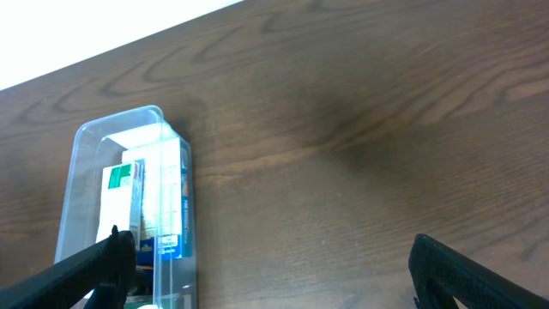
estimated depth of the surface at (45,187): 48.3 cm
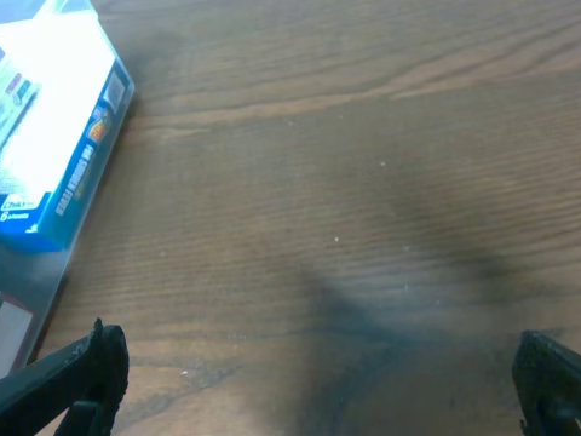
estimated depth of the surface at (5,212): 25.4 cm
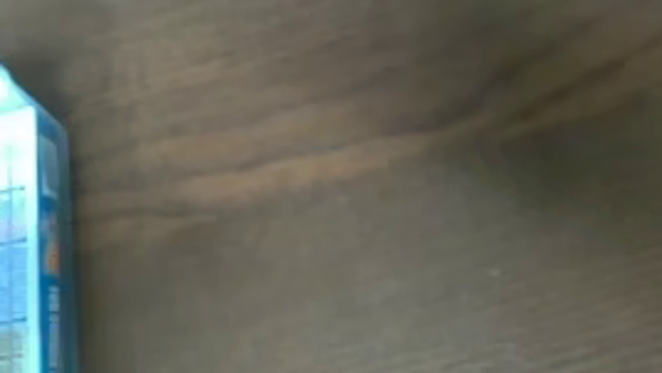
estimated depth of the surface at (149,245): 40.5 cm
